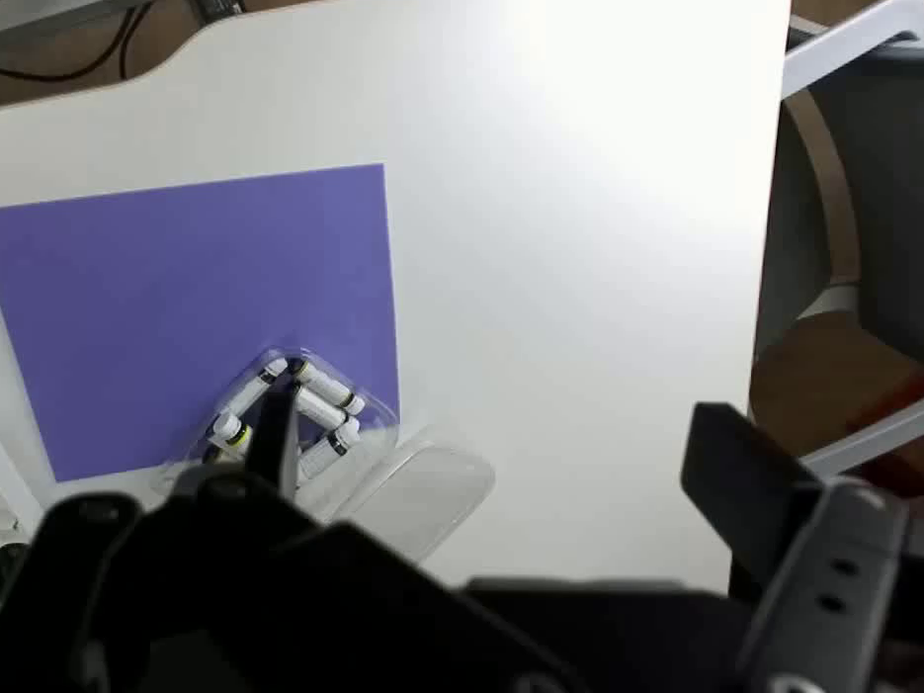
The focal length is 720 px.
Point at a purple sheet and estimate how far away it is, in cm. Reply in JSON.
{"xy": [155, 281], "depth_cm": 60.5}
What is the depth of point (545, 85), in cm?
60.2
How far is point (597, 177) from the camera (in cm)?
64.7
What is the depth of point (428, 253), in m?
0.646
